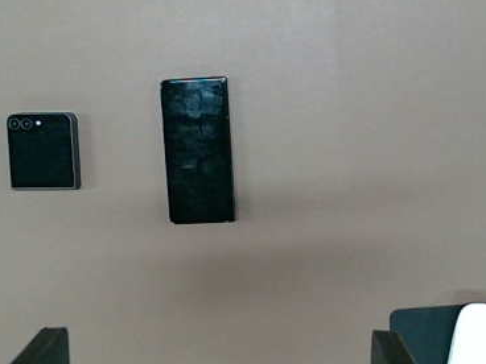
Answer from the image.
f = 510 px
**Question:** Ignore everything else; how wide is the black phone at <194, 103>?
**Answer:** about 7.0 centimetres

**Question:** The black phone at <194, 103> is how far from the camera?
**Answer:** about 54.1 centimetres

